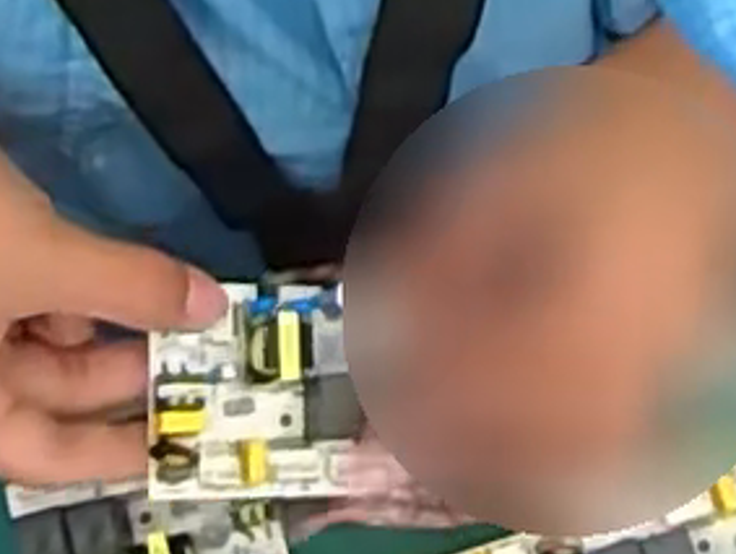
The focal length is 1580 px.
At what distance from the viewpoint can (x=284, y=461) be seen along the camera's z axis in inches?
18.47

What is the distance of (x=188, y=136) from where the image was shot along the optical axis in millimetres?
446

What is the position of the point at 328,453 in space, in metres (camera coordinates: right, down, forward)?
(-0.011, 0.053, 0.475)

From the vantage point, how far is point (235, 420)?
46.3 cm

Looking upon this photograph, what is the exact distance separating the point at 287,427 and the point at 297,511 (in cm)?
2.8

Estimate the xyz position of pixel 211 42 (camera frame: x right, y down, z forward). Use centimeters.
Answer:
(-3.9, -6.0, 40.8)

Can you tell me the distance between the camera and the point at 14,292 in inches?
16.13

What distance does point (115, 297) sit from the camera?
42.0cm

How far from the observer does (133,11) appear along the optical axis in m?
0.393

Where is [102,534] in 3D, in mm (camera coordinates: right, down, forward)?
(-80, 78, 491)

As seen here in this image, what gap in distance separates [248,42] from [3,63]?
62 millimetres

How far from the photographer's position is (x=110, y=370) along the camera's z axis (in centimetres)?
47.0

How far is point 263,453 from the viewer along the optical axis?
459mm

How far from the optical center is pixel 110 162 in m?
0.492
